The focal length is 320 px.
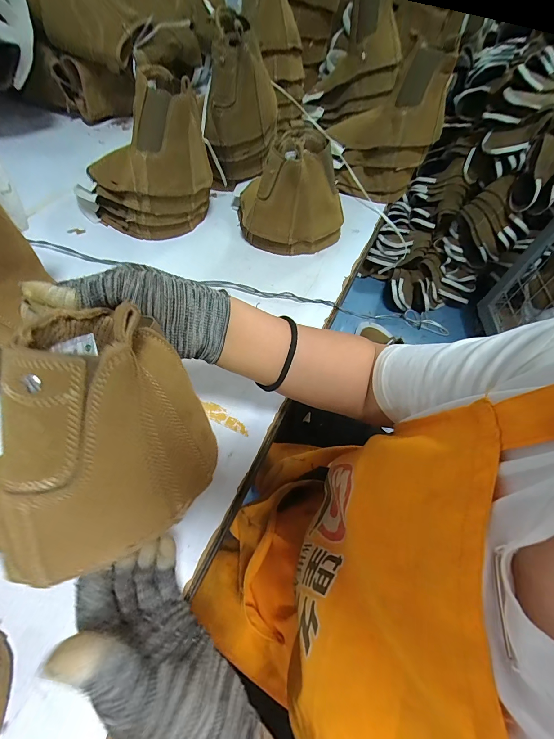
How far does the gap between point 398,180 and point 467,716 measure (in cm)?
77.2

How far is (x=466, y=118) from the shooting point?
58.67 inches

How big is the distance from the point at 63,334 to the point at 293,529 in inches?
12.94

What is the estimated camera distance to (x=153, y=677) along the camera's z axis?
174 mm

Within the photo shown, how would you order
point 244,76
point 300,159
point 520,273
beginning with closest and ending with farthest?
point 300,159
point 244,76
point 520,273

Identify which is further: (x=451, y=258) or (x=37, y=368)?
(x=451, y=258)

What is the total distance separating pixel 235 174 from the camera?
0.642 m

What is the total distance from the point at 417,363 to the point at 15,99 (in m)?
1.159

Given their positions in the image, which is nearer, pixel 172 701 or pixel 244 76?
pixel 172 701

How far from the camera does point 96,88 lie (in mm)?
748

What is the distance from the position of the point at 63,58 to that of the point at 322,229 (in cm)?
72.4

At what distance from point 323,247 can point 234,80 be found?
287 millimetres

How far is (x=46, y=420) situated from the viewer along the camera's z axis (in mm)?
159

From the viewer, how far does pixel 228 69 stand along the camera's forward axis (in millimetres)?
480

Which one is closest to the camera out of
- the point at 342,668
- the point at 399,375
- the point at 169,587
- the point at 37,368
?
the point at 37,368

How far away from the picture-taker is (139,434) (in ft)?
0.637

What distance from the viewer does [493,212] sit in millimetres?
1395

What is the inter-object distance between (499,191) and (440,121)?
42.94 inches

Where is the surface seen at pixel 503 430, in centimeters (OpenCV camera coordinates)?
(13.5, 3.7, 19.0)

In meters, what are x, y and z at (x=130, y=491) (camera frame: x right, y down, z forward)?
(-0.087, 0.073, 0.189)

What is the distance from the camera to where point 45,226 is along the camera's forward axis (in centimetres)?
60.0

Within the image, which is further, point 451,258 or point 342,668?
point 451,258

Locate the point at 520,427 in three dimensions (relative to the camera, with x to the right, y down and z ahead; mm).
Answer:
(140, 33, 183)
